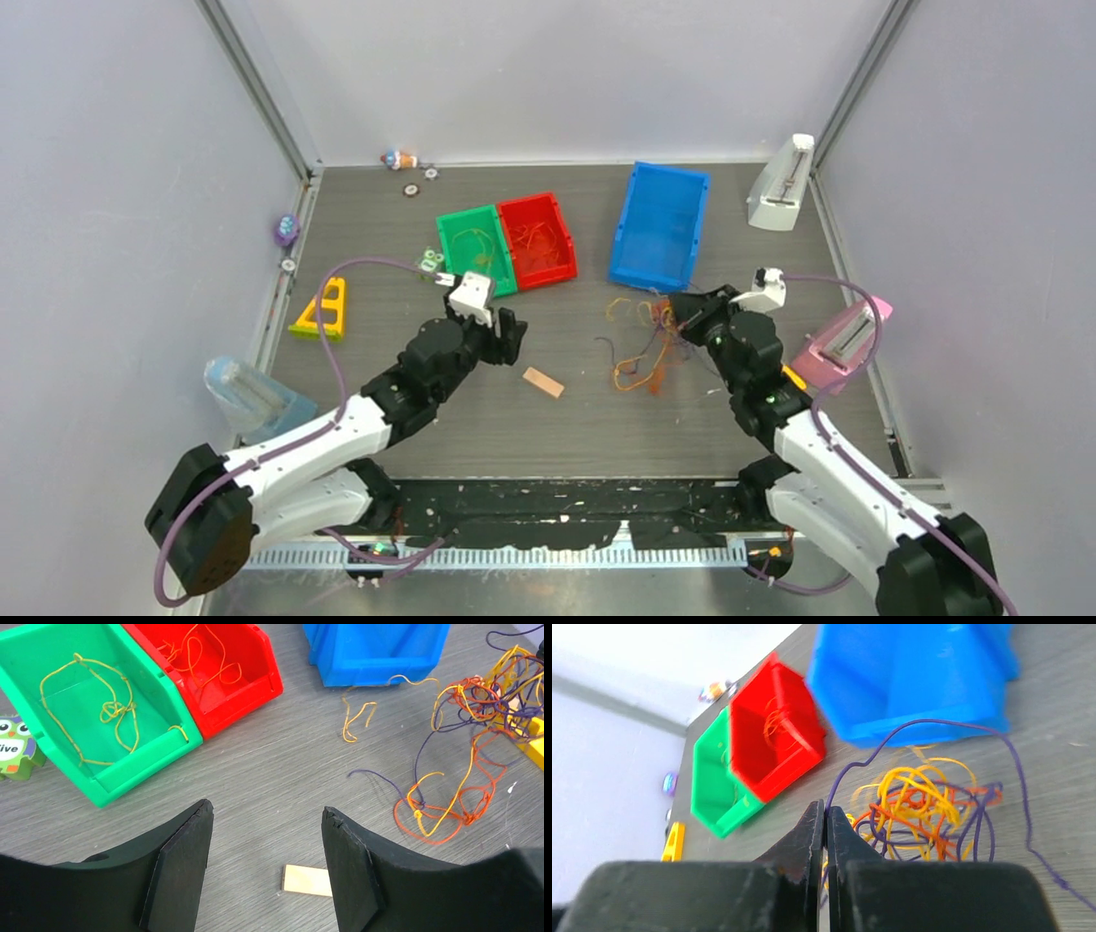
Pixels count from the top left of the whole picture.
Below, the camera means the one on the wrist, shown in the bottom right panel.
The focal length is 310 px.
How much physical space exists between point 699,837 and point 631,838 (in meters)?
0.270

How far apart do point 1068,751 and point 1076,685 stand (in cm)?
5.4

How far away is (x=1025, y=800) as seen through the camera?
0.771ft

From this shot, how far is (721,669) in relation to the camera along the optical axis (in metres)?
0.731

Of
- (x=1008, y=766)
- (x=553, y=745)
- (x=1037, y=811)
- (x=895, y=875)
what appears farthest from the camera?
(x=553, y=745)

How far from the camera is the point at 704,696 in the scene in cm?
77.1

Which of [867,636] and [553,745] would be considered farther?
[553,745]

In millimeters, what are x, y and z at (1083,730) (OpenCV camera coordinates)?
(188, -34, 220)

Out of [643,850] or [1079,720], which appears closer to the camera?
[1079,720]

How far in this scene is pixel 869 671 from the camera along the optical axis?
13.48 inches

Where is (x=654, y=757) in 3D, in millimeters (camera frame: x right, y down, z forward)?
(-472, -57, 880)

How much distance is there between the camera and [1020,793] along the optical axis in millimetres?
239

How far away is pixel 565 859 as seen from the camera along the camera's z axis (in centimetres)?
68.5

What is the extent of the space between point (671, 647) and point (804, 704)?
42.5cm

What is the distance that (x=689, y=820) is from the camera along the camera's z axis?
2.298 feet

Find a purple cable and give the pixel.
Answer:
(928, 720)

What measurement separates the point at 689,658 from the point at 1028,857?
735 mm

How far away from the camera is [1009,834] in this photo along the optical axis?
23.6cm
